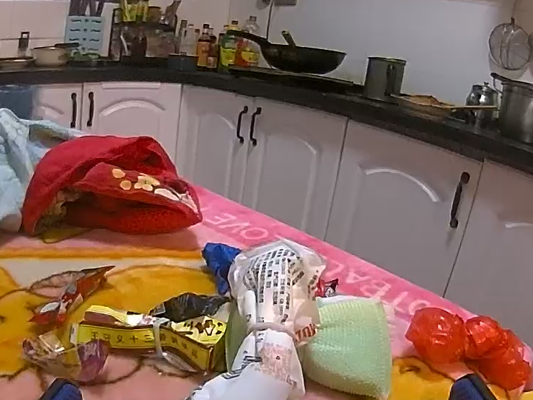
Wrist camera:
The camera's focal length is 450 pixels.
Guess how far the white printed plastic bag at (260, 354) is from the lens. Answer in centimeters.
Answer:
26.6 centimeters
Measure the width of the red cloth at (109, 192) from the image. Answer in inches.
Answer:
4.9 inches
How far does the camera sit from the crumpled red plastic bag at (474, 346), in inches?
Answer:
14.5 inches
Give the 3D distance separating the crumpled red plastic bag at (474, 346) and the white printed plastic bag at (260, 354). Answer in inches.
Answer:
8.7 inches
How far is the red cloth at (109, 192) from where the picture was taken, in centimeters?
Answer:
50.0 centimeters
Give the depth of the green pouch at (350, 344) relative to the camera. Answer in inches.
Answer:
13.3 inches
